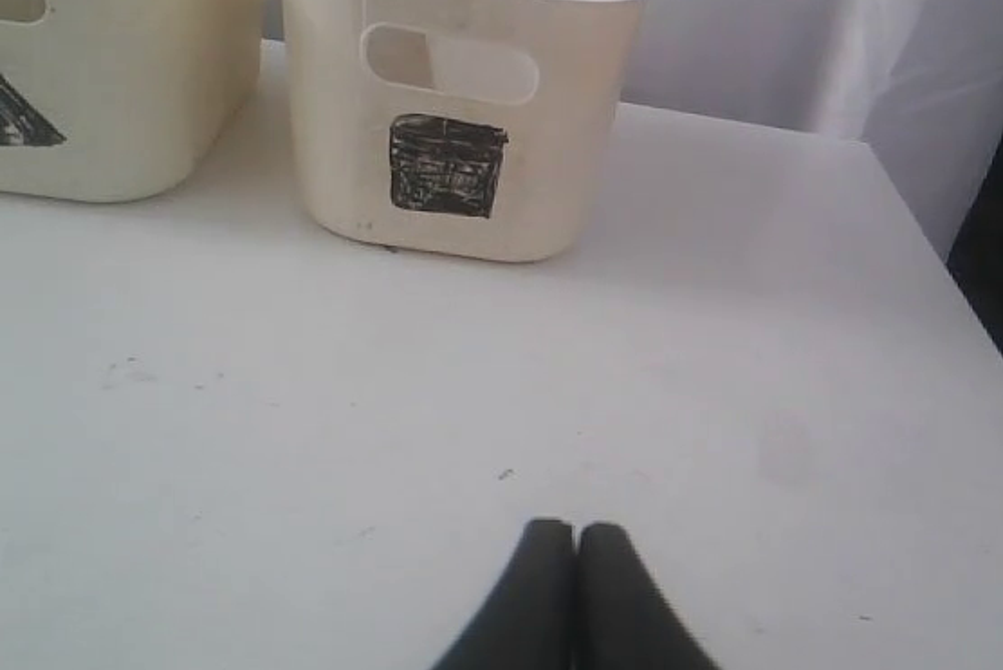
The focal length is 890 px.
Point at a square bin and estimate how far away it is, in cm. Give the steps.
Pixel: (462, 120)
Edges: (291, 105), (616, 105)
Size in the image = 616 - 291 = 325 px
Real size ≈ 15.6 cm
Depth = focal length × real size / size in the image = 890 × 15.6 / 325 = 42.7 cm
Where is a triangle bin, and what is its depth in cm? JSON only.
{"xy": [107, 73], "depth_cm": 41.6}
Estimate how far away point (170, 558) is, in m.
0.298
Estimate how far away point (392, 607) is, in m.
0.303
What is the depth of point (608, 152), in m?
0.640
